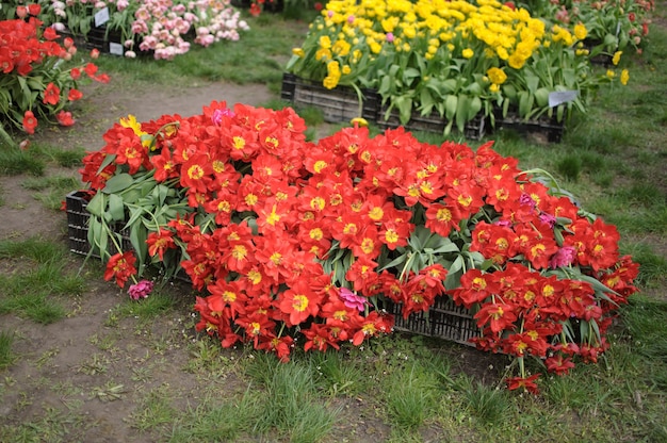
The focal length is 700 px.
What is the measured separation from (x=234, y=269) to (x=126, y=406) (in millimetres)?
676

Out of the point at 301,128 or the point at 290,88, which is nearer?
the point at 301,128

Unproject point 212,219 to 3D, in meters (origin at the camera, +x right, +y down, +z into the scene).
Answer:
(-0.56, -0.01, 3.22)

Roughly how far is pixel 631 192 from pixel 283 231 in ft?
9.35

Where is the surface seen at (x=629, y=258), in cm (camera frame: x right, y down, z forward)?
(131, 16, 312)

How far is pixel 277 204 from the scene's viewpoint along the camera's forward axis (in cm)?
311

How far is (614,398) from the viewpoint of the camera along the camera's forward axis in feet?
9.39

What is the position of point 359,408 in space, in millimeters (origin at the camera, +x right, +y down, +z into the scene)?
(103, 741, 2779)

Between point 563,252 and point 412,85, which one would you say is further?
point 412,85

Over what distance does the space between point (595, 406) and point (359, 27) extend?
150 inches

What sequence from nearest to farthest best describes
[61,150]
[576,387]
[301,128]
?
[576,387], [301,128], [61,150]

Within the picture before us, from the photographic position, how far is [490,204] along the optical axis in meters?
3.27

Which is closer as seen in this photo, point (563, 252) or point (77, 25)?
point (563, 252)

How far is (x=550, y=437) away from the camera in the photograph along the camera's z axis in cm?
268

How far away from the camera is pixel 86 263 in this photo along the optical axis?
11.7 feet

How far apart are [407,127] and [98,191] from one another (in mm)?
2803

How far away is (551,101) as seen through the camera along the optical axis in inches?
211

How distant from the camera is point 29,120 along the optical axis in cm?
479

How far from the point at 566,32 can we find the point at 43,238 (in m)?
4.20

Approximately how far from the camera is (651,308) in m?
3.41

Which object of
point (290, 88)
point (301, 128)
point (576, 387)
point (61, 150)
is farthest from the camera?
point (290, 88)

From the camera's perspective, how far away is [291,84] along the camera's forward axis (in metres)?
5.92

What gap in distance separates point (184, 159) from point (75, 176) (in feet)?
5.33
